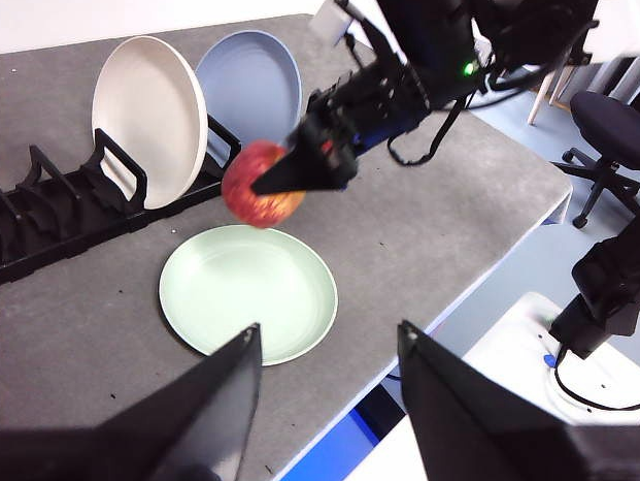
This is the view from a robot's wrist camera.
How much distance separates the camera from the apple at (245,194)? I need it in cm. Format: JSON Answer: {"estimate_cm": 43.9}
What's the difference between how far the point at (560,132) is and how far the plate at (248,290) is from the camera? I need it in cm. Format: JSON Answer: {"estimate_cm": 227.0}
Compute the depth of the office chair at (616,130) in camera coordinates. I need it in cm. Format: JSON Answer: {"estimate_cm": 196.2}
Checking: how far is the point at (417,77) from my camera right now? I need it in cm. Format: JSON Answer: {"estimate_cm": 36.8}
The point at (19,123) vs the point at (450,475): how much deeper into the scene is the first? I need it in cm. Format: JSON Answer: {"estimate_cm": 58.2}
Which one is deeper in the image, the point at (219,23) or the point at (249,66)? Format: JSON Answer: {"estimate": "point at (219,23)"}
